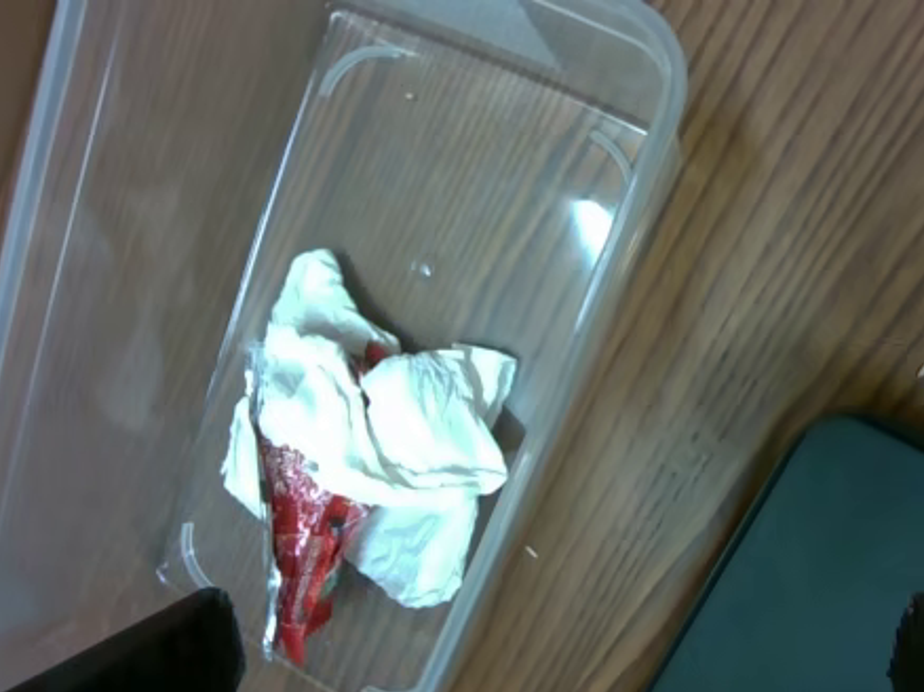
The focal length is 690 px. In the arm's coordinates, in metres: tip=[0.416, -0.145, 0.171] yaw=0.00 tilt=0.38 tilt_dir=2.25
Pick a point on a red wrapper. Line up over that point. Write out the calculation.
Red wrapper: pixel (306, 553)
Going straight down, the gripper lands at: (679, 407)
Gap right in the picture ≈ -0.147 m
Gap up in the picture ≈ -0.063 m
Picture right, in the arm's axes = (cos(yaw), sin(yaw)) = (cos(0.00), sin(0.00)) = (1.000, 0.000)
Picture up, in the arm's axes = (-sin(yaw), cos(yaw)) = (0.000, 1.000)
Move = gap right × picture right + gap up × picture up = -0.147 × (1.000, 0.000) + (-0.063) × (0.000, 1.000) = (-0.147, -0.063) m
Goal = tip + move = (0.416, -0.145) + (-0.147, -0.063) = (0.269, -0.208) m
Distance to move = √((-0.147)² + (-0.063)²) = 0.160 m
Lined up already (within 0.02 m)? 0.160 ≥ 0.02, so no
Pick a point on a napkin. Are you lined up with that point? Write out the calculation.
Napkin: pixel (401, 456)
Going straight down, the gripper lands at: (679, 407)
Gap right in the picture ≈ -0.102 m
Gap up in the picture ≈ -0.018 m
Picture right, in the arm's axes = (cos(yaw), sin(yaw)) = (cos(0.00), sin(0.00)) = (1.000, 0.000)
Picture up, in the arm's axes = (-sin(yaw), cos(yaw)) = (0.000, 1.000)
Move = gap right × picture right + gap up × picture up = -0.102 × (1.000, 0.000) + (-0.018) × (0.000, 1.000) = (-0.102, -0.018) m
Goal = tip + move = (0.416, -0.145) + (-0.102, -0.018) = (0.314, -0.163) m
Distance to move = √((-0.102)² + (-0.018)²) = 0.104 m
Lined up (within 0.02 m)? 0.104 ≥ 0.02, so no
